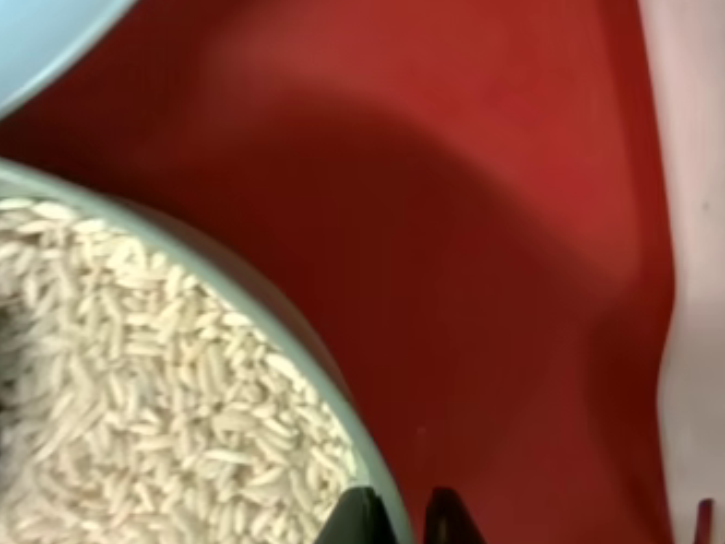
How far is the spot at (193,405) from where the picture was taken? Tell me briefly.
It's 11cm away.
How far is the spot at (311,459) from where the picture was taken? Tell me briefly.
It's 11cm away.
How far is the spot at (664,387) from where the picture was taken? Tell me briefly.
It's 10cm away.
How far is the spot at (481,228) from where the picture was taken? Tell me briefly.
It's 11cm away.
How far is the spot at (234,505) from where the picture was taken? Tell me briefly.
It's 11cm away.
